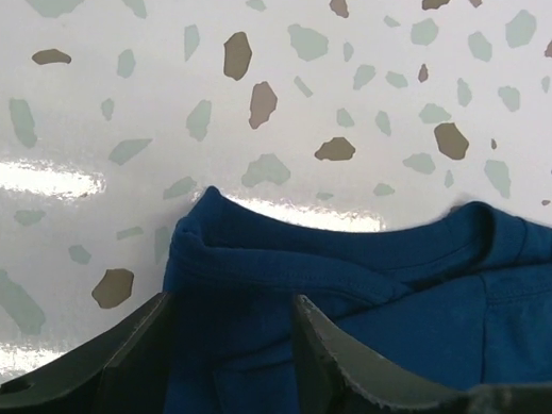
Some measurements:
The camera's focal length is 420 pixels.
Question: How far must the jaws travel forward to reach the level of the navy cloth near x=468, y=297 (cm)? Reply in plain English.
Answer: 3 cm forward.

Question: left or right to line up w/ the navy cloth? Reply in plain English.
Answer: Right for the navy cloth.

